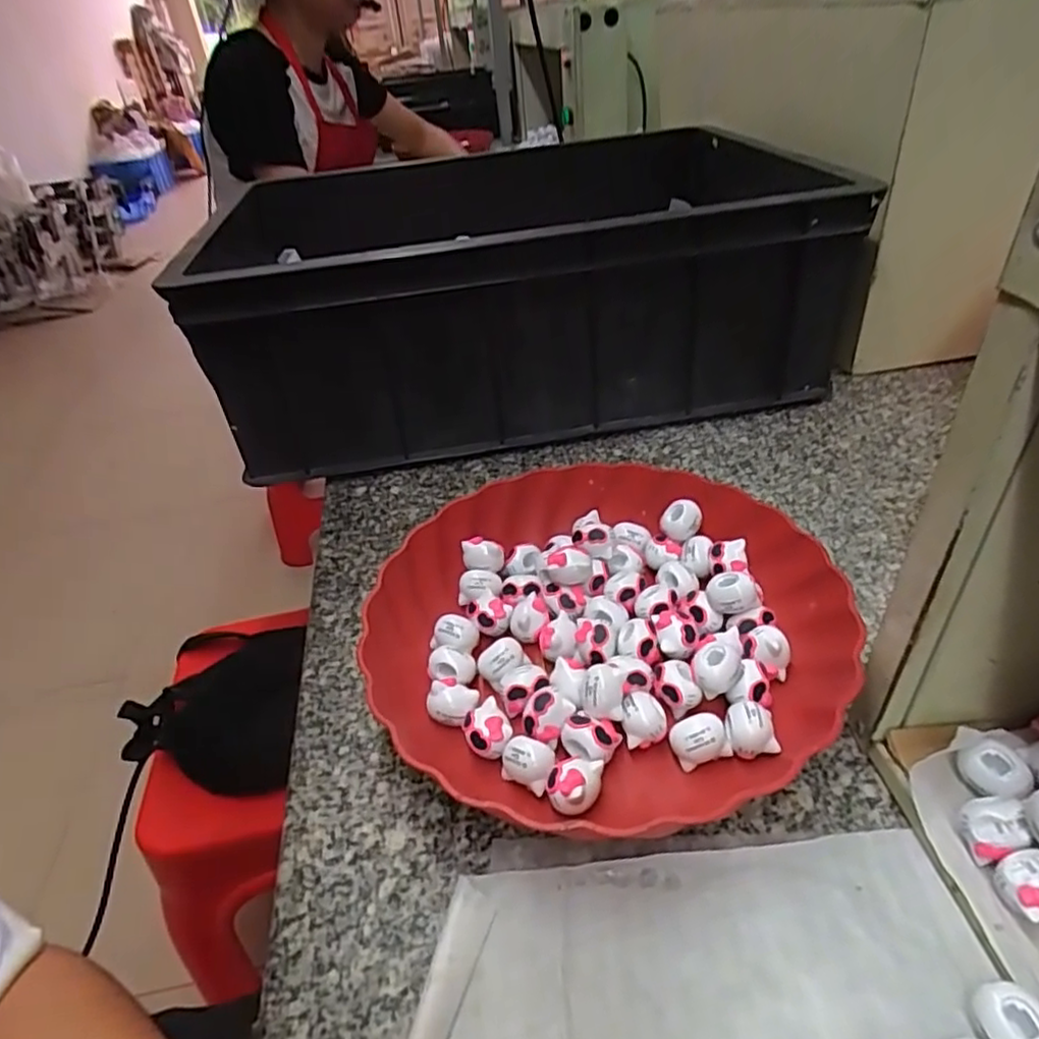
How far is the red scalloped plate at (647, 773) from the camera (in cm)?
36.4
